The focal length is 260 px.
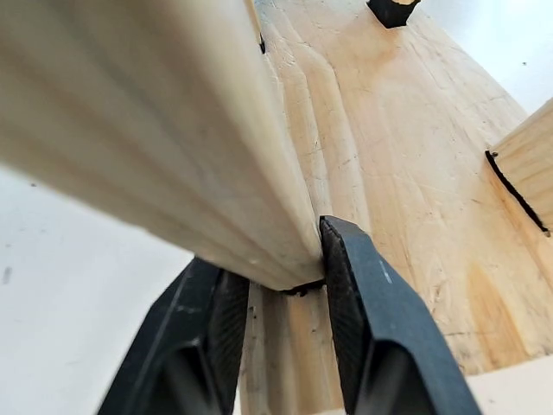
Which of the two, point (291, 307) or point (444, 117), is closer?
point (291, 307)

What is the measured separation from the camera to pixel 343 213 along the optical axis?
112 mm

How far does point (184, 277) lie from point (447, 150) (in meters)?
0.13

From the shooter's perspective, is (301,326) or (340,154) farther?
(340,154)

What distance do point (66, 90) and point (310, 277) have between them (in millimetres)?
73

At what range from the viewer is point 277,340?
0.294 ft

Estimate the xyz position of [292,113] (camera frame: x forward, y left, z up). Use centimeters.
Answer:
(14.9, -0.6, 5.9)

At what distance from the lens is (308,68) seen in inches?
6.80

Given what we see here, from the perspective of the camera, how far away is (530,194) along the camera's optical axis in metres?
0.11

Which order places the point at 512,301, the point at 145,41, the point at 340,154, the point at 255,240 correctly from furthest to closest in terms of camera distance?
the point at 340,154 > the point at 512,301 > the point at 255,240 > the point at 145,41

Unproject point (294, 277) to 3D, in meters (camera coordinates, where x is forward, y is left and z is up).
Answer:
(0.080, -0.004, -0.018)

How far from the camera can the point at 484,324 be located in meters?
0.08

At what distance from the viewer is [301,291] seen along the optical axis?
0.10 metres

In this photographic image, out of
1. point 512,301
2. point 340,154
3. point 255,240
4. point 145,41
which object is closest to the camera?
point 145,41

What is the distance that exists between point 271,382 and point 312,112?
0.426 feet

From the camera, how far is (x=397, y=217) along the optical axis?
11.0 cm

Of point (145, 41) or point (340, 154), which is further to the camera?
point (340, 154)

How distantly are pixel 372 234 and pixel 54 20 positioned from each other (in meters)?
0.10

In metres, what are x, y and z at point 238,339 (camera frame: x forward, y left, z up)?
(0.070, 0.011, -0.032)

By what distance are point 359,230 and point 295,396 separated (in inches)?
2.17

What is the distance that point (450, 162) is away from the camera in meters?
0.12

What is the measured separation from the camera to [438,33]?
0.18 m

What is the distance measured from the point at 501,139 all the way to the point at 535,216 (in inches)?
1.68
